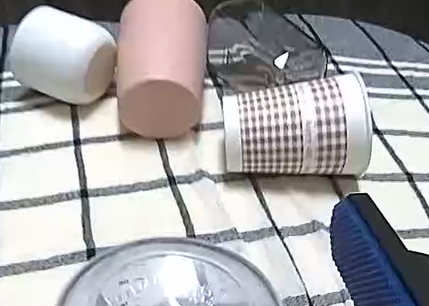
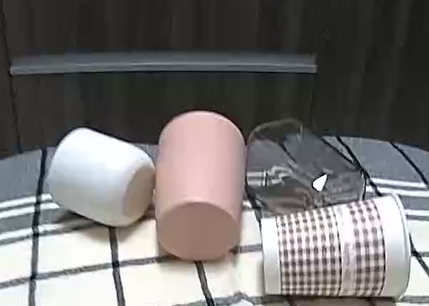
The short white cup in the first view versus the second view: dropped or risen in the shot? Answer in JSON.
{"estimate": "risen"}
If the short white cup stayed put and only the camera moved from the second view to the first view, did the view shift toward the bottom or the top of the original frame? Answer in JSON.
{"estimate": "the bottom"}
